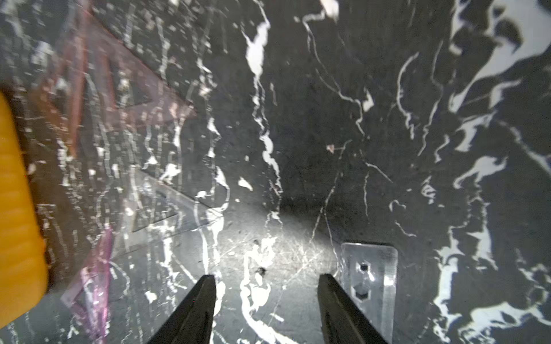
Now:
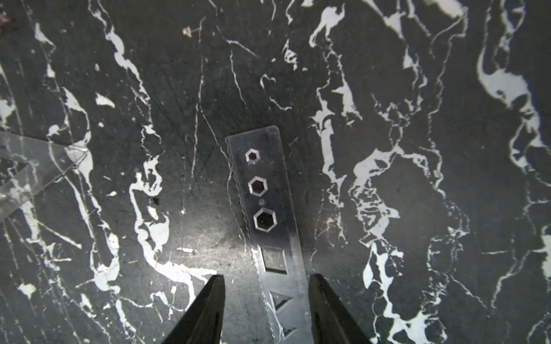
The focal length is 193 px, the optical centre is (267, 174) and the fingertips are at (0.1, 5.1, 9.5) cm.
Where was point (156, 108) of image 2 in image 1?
[285, 201]
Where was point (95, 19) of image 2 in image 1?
[255, 123]
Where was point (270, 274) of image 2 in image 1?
out of view
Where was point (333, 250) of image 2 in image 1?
out of view
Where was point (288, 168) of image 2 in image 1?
[397, 287]
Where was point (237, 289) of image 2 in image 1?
out of view
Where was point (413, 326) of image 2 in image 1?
out of view
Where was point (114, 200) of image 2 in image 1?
[231, 258]
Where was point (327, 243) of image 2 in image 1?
out of view
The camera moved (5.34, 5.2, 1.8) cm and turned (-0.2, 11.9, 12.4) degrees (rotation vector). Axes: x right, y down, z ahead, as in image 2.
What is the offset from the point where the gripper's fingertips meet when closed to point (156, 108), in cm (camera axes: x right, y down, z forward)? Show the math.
Match in image 1: (285, 201)
Lens distortion: small
Without the rotation = (285, 201) rotated by (0.2, -11.9, -12.4) degrees = (250, 200)
Parallax in x = 250 - 156 = 94 px
Pixels from centre = 250 - 267 = -17 px
Depth = (focal length · move right - pixels from centre · move ahead) / parallax = (193 · 5.34 - (-17) · 1.8) / 94 = (1030.62 - (-30.6)) / 94 = 1061.22 / 94 = 11.3 cm
Right of the camera ≈ -6.5 cm
Down from the camera ≈ -3.6 cm
Offset = (right, down, depth) - fingertips = (-6.5, -3.6, 11.3) - (0.1, 5.1, 9.5) = (-6.6, -8.7, 1.8) cm
Between the fingers? no
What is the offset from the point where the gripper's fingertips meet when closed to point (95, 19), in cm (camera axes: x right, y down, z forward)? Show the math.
Match in image 1: (255, 123)
Lens distortion: small
Without the rotation = (255, 123) rotated by (0.2, -11.9, -12.4) degrees = (202, 129)
Parallax in y = 129 - 19 = 110 px
Pixels from centre = 129 - 174 = -45 px
Depth = (focal length · move down - pixels from centre · move ahead) / parallax = (193 · 5.2 - (-45) · 1.8) / 110 = (1003.6 - (-81)) / 110 = 1084.6 / 110 = 9.9 cm
Right of the camera ≈ -8.9 cm
Down from the camera ≈ -7.5 cm
Offset = (right, down, depth) - fingertips = (-8.9, -7.5, 9.9) - (0.1, 5.1, 9.5) = (-9.0, -12.6, 0.4) cm
Between the fingers? no
